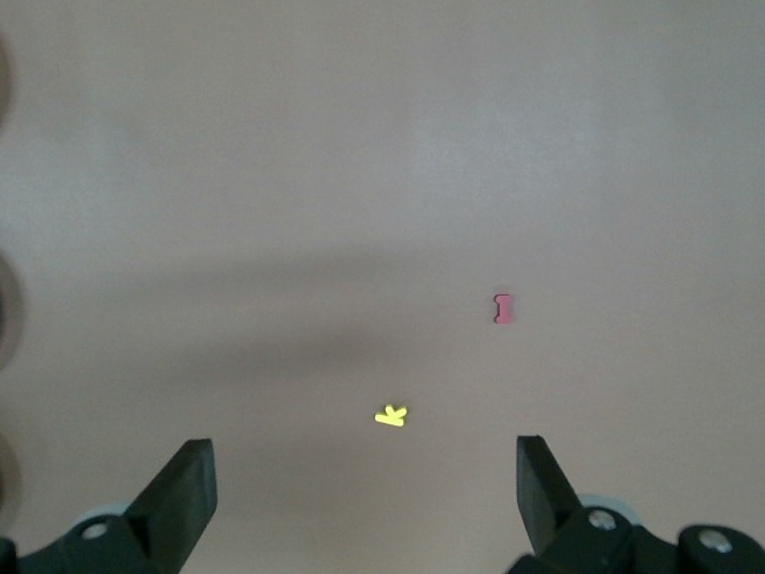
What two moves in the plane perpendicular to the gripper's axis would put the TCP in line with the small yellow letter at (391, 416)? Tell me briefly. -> Shift 0.005 metres right and 0.170 metres down.
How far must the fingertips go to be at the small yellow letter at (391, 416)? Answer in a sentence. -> From the fingertips, the distance to the small yellow letter at (391, 416) comes to 0.440 metres.
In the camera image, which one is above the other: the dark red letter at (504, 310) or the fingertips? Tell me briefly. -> In the camera image, the dark red letter at (504, 310) is above the fingertips.
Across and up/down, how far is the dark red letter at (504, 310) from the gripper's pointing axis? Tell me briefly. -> Go 0.131 metres right and 0.047 metres down.
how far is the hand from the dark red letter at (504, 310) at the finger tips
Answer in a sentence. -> The distance from the fingertips to the dark red letter at (504, 310) is 0.430 metres.
